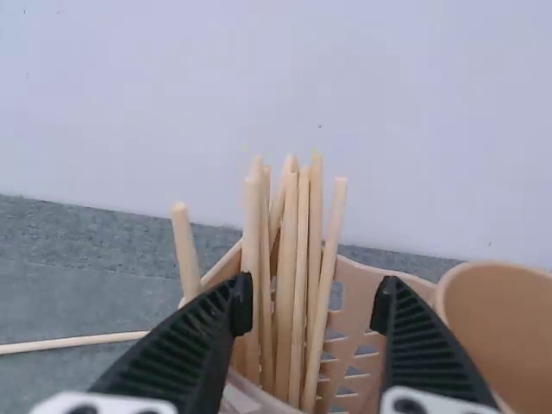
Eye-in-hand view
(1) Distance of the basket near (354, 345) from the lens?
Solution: 176 millimeters
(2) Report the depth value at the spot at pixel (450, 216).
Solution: 422 millimeters
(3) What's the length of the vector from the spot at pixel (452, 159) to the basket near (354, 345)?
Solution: 269 millimeters
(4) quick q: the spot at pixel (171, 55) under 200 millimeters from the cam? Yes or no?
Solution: no
